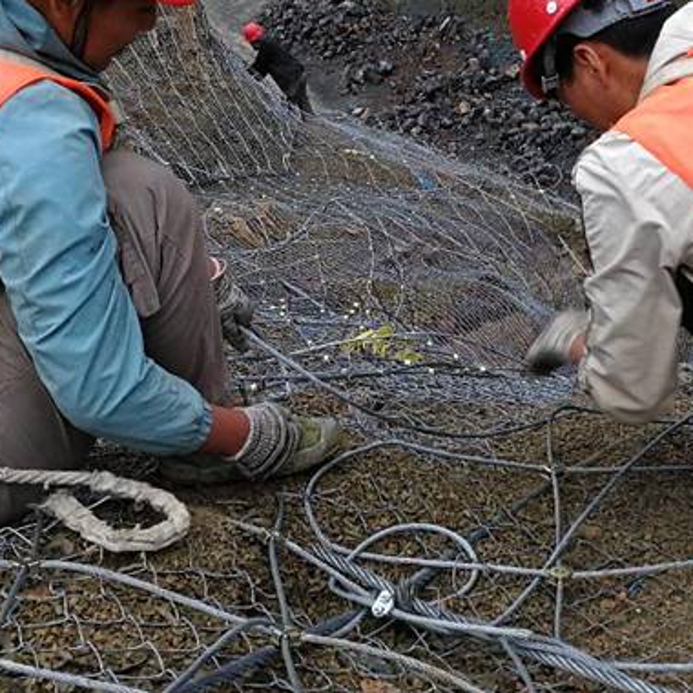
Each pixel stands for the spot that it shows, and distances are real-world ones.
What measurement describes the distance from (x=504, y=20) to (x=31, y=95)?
13.6 meters

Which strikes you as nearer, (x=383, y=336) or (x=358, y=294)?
(x=383, y=336)

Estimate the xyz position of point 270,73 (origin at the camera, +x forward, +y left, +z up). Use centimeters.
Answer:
(1112, 74, 272)

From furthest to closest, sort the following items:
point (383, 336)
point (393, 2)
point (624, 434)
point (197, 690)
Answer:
point (393, 2) > point (383, 336) > point (624, 434) > point (197, 690)

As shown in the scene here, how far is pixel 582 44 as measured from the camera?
2475mm

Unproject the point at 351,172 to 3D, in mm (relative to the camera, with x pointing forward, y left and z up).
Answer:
(7207, -35, 1131)

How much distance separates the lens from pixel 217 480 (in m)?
2.77

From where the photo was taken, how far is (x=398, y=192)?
6943 millimetres

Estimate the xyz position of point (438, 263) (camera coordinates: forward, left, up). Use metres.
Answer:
(5.79, -0.49, 0.44)

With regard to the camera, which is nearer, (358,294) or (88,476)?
(88,476)

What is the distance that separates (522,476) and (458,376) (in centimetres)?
110

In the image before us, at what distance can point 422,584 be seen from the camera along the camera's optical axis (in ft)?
8.15

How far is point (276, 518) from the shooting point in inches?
105

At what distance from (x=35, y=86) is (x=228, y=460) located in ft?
3.27

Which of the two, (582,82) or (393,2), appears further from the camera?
(393,2)

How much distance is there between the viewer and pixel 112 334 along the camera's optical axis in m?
2.17

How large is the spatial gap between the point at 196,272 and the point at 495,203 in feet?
16.3

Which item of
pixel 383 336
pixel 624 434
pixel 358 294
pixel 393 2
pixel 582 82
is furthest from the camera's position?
pixel 393 2

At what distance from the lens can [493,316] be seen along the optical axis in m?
5.42

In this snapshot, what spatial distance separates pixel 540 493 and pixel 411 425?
563 mm

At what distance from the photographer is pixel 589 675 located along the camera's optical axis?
6.93 feet

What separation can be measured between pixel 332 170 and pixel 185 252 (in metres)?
4.85

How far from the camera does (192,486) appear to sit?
2781 millimetres
